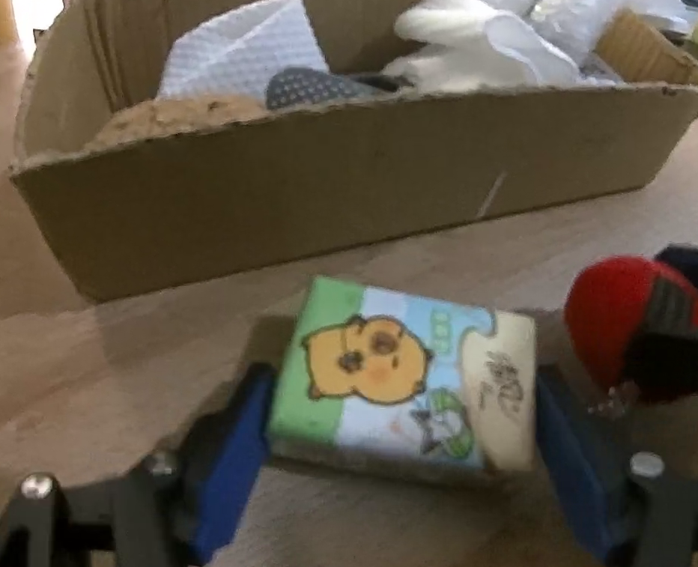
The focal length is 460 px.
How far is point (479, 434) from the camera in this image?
0.100 m

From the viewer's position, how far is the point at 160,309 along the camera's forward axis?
144 mm

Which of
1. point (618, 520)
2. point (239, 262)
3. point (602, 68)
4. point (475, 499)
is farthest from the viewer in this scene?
point (602, 68)

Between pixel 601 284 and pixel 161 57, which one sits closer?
pixel 601 284

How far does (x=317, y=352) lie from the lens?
4.36 inches

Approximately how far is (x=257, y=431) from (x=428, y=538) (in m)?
0.054

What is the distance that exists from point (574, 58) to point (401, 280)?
0.127 meters

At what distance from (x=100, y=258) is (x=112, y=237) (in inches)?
0.43

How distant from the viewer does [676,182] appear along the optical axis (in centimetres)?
20.2

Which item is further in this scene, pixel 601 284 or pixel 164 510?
pixel 601 284

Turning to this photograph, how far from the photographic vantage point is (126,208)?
0.106 m

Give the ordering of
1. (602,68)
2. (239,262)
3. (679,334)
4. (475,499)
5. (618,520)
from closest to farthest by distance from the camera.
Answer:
(618,520)
(679,334)
(475,499)
(239,262)
(602,68)

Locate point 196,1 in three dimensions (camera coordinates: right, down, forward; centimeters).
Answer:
(-7.2, -12.4, 16.9)

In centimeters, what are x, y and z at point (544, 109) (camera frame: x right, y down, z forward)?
(5.6, -5.1, 11.8)

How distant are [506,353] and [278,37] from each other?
0.431ft

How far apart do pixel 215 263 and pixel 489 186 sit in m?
0.095

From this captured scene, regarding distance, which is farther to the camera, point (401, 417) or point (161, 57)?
point (161, 57)

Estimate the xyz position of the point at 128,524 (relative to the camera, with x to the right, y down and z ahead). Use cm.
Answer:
(-3.9, 4.1, 6.4)

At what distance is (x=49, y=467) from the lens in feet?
0.357

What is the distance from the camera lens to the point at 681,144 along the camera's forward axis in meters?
0.225

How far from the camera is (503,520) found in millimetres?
110

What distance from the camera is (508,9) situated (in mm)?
169

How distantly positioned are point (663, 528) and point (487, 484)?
57mm
